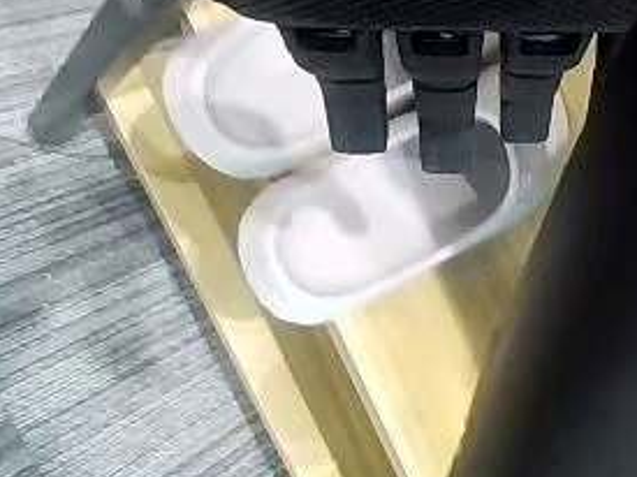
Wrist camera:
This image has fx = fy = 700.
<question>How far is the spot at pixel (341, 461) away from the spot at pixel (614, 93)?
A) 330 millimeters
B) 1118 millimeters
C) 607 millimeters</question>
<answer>C</answer>
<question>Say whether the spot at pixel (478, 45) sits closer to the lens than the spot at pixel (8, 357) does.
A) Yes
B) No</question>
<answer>A</answer>
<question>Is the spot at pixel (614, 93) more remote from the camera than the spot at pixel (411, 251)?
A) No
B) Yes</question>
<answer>A</answer>
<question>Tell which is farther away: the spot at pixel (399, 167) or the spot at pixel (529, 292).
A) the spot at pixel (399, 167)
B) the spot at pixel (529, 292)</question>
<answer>A</answer>
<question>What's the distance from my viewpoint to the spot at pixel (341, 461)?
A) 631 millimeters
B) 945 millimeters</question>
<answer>A</answer>
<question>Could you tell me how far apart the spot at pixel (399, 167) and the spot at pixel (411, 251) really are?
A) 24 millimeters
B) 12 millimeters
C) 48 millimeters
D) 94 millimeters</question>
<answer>C</answer>
